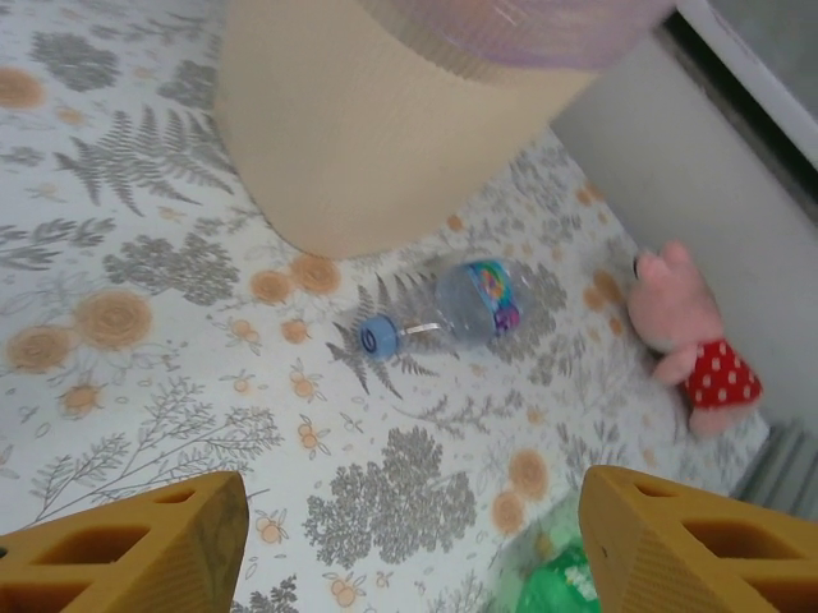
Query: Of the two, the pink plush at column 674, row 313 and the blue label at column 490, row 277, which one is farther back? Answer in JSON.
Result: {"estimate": "pink plush"}
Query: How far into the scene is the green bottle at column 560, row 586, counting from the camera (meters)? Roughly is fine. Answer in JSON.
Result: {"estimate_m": 0.32}
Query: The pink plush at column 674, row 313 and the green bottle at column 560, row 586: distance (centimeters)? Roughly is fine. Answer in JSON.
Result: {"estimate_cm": 32}
